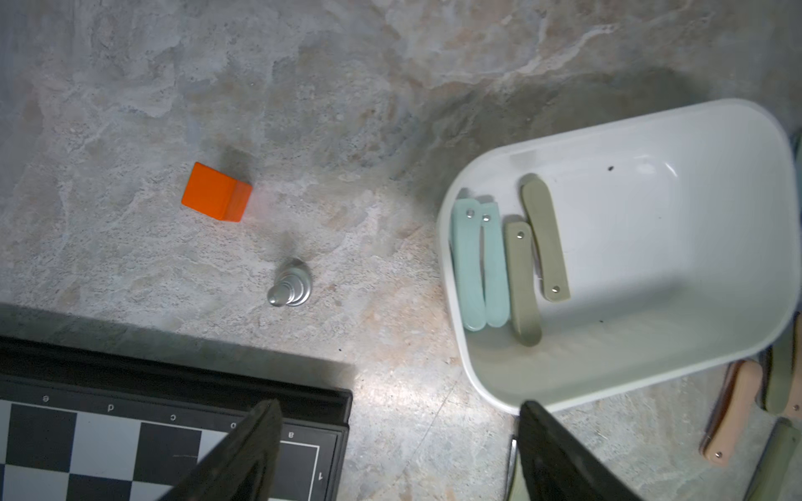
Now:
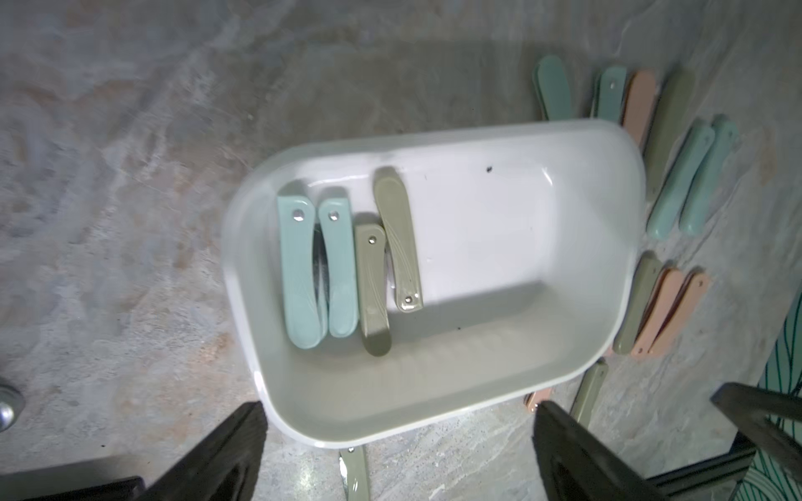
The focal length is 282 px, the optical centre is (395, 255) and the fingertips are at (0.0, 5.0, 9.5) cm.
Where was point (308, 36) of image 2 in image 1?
[579, 75]
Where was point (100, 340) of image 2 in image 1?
[376, 256]
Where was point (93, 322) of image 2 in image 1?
[378, 241]
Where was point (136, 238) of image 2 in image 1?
[428, 185]
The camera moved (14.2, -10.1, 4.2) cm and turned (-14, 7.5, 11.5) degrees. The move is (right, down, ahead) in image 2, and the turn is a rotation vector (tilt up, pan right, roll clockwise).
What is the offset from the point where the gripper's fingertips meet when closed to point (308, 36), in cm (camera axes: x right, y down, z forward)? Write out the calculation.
Same point in image 1: (579, 75)
Lens distortion: small
Corrected for the turn = (579, 75) rotated by (14, -7.5, -11.5) degrees = (514, -61)
Disparity in x = 514 - 308 = 206 px
Pixels from centre = 514 - 395 = 119 px
Depth = (focal length * move right - pixels from centre * move ahead) / disparity = (282 * 14.2 - 119 * 4.2) / 206 = (4004.4 - 499.8) / 206 = 3504.6 / 206 = 17.0 cm
Right of the camera ~ -5.3 cm
Down from the camera ~ -12.4 cm
From the fingertips = (right, down, depth) - fingertips = (-5.3, -12.4, 17.0) - (0.0, 5.0, 9.5) = (-5.3, -17.4, 7.5) cm
Between the fingers? no
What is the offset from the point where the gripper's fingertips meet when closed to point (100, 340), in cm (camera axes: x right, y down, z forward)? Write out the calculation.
Same point in image 1: (376, 256)
Lens distortion: small
Corrected for the turn = (376, 256) rotated by (14, -7.5, -11.5) degrees = (331, 193)
Disparity in x = 331 - 100 = 231 px
Pixels from centre = 331 - 395 = -64 px
Depth = (focal length * move right - pixels from centre * move ahead) / disparity = (282 * 14.2 - (-64) * 4.2) / 231 = (4004.4 - (-268.8)) / 231 = 4273.2 / 231 = 18.5 cm
Right of the camera ~ -19.5 cm
Down from the camera ~ 5.2 cm
From the fingertips = (right, down, depth) - fingertips = (-19.5, 5.2, 18.5) - (0.0, 5.0, 9.5) = (-19.5, 0.2, 9.0) cm
Between the fingers? no
